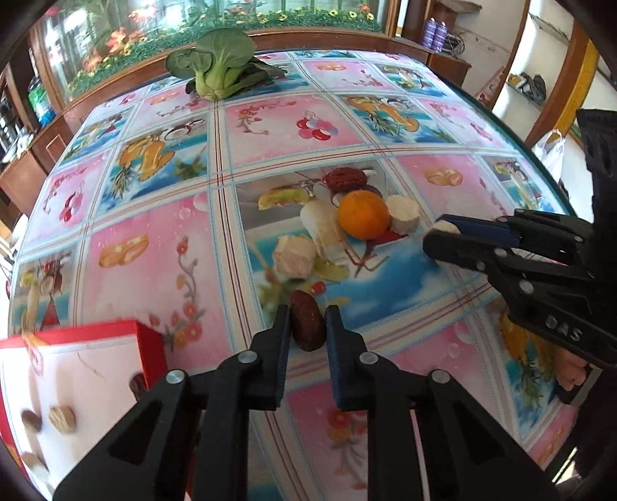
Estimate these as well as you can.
What is the distance between the blocky pale chunk near (294,256) and the tablecloth near (154,239), measured point to point?
1) 51 mm 2) 221 mm 3) 107 mm
-> 3) 107 mm
Of the two, the dark red date near (306,326) and the round pale chunk near (403,213), which is closest to the camera?
1) the dark red date 2) the round pale chunk
-> 1) the dark red date
Judging from the image, how far is the bok choy near (217,69) from the round pale chunk near (403,213)?
1) 403 mm 2) 274 mm 3) 186 mm
-> 2) 274 mm
Tell me the width of the blocky pale chunk near (294,256) in the real world.
1) 94 mm 2) 24 mm 3) 47 mm 4) 186 mm
-> 2) 24 mm
Need depth of the bok choy near (217,69) from the camera.
1) 212 mm 2) 412 mm
-> 1) 212 mm
